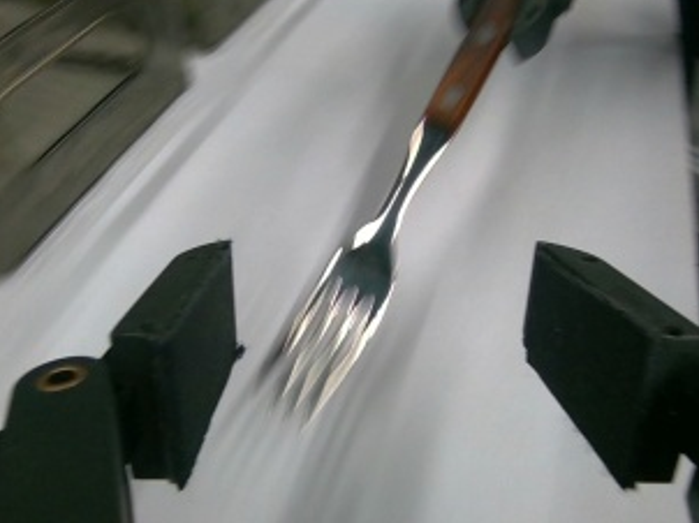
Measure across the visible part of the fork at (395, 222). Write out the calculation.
Physical size: about 15.7 cm
Edges: (287, 405), (515, 21)
Size in the image = sqrt((515 - 287)^2 + (405 - 21)^2) = 447 px
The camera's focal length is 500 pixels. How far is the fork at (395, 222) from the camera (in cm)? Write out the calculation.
Distance from the camera = focal length * physical size / size in the image = 500 * 15.7 / 447 = 17.6 cm
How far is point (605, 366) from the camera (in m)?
0.076
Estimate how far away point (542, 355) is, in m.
0.094
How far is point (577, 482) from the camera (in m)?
0.163
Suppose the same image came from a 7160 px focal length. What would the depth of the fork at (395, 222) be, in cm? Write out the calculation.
Distance from the camera = focal length * physical size / size in the image = 7160 * 15.7 / 447 = 251.5 cm
